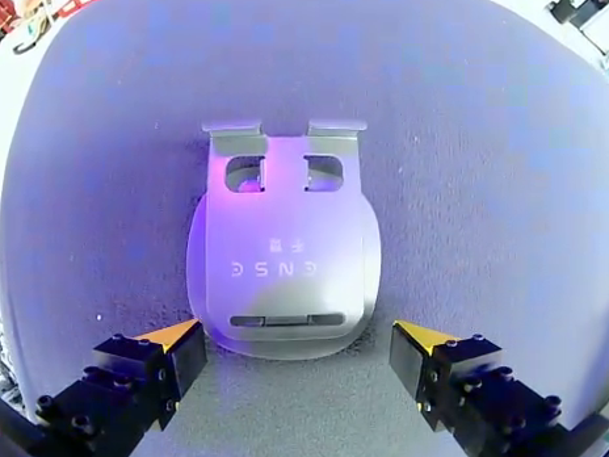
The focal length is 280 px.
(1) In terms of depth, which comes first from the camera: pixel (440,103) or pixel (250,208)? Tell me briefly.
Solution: Pixel (250,208) sits closer.
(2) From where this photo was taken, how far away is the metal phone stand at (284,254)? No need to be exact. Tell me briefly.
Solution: The depth is 98 millimetres.
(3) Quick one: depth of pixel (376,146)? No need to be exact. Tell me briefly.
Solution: It's about 124 millimetres away.
